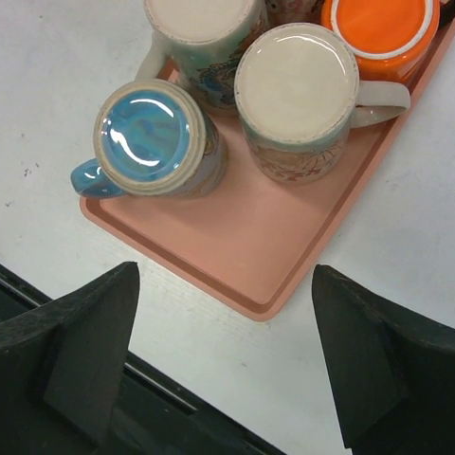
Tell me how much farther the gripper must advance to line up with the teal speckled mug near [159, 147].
130 mm
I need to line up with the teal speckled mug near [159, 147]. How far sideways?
Left: 48 mm
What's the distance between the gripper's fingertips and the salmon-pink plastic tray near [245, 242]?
222 mm
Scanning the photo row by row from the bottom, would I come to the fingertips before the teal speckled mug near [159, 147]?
Yes
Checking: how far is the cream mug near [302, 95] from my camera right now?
221 mm
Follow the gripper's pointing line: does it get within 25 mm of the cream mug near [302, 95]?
No
